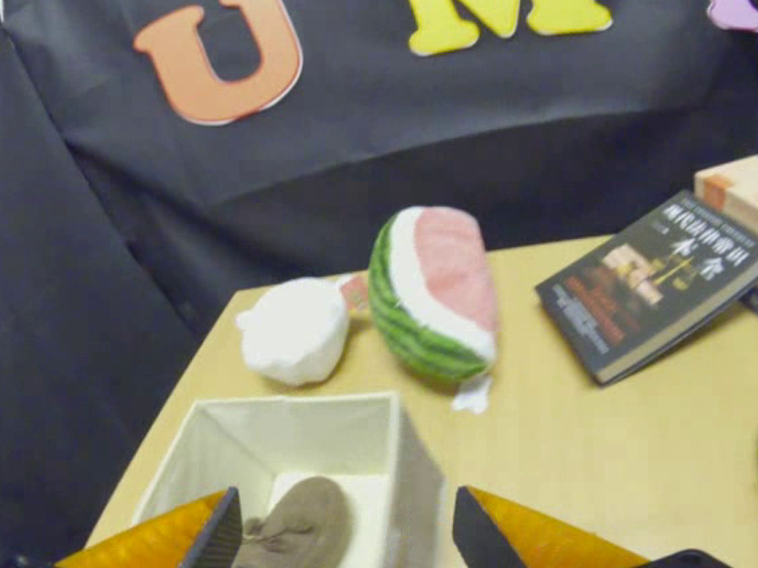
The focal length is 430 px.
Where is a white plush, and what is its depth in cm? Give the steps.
Pixel: (293, 329)
Endpoints: (240, 344), (350, 323)
Apparent size = √((350 − 240)² + (344 − 323)²) = 112 px
Real size ≈ 13.9 cm
Depth = focal length × real size / apparent size = 430 × 13.9 / 112 = 53.4 cm
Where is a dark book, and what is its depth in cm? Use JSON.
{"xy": [649, 279], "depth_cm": 40.8}
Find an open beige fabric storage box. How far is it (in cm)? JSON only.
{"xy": [411, 514], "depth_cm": 26.3}
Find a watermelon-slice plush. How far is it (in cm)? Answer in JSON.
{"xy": [434, 293], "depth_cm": 44.0}
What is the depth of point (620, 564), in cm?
7.6
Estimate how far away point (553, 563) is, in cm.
8.5
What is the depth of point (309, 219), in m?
0.79
